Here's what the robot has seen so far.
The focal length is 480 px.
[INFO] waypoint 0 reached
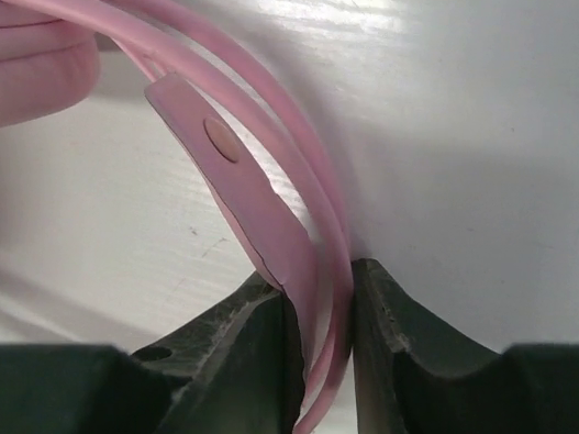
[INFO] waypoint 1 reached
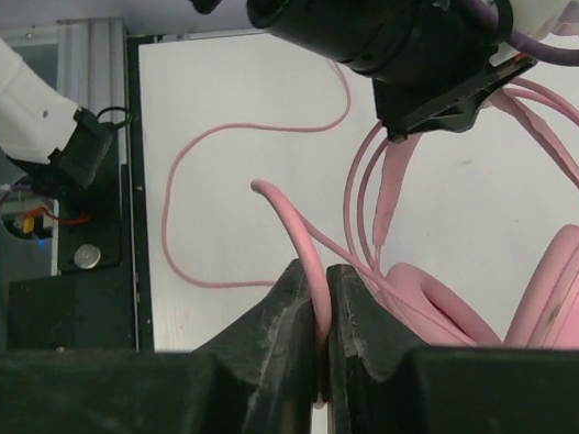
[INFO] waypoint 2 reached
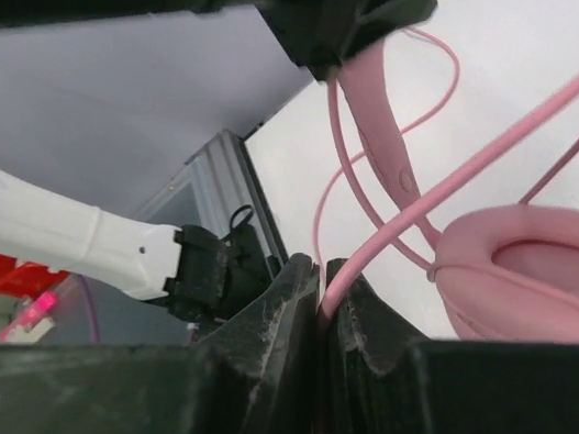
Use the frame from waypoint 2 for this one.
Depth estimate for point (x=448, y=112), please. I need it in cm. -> The depth is 49.7 centimeters.
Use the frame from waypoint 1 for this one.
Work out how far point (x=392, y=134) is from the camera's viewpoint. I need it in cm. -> Looks like 29.3 centimeters.
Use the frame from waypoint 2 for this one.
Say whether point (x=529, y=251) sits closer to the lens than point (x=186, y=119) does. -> yes
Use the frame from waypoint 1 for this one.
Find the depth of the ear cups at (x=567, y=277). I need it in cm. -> The ear cups at (x=567, y=277) sits about 25.0 centimeters away.
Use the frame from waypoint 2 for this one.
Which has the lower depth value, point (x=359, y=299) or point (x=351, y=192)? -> Point (x=359, y=299) is nearer.
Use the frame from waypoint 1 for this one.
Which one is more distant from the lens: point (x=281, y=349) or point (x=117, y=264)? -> I think point (x=117, y=264).
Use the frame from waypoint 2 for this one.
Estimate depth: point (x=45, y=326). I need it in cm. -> That's 84.7 centimeters.
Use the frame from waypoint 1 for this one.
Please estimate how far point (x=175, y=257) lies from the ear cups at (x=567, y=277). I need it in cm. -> It's about 44.3 centimeters.
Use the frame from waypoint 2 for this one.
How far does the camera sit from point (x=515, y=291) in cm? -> Estimated at 18.7 centimeters.
